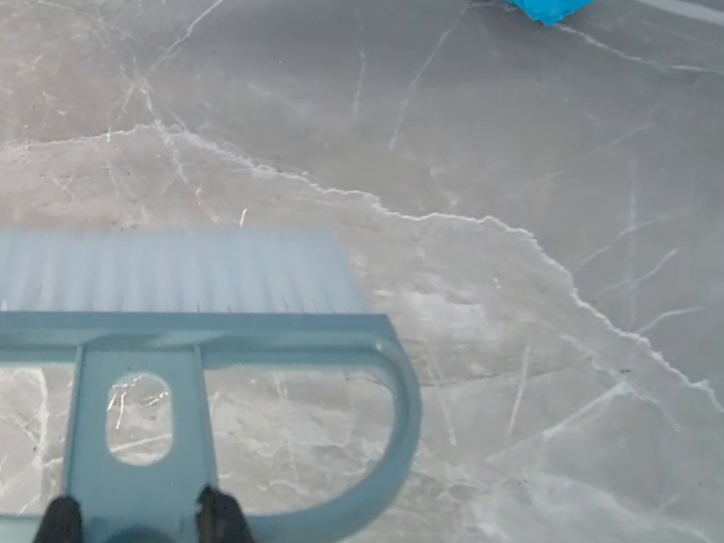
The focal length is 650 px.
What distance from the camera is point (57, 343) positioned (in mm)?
112

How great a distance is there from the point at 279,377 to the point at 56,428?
9.4cm

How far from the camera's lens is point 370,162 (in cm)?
26.1

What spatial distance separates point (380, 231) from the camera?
25.8 cm

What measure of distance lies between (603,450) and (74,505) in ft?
0.653

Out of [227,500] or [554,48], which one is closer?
[227,500]

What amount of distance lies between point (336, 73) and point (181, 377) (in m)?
0.180

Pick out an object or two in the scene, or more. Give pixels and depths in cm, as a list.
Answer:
- brush (138, 320): 11.7 cm

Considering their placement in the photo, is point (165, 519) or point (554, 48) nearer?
point (165, 519)

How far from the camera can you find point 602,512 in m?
0.249

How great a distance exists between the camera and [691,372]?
25.2cm

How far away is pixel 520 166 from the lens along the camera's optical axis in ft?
0.850

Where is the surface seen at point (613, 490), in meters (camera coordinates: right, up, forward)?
(0.070, -0.060, 0.249)

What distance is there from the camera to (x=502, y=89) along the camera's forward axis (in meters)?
0.262

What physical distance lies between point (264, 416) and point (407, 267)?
0.239ft

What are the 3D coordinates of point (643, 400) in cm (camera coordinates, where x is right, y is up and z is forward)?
(8.0, -3.4, 25.1)

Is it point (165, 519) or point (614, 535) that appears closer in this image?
point (165, 519)

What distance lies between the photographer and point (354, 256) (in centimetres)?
25.8
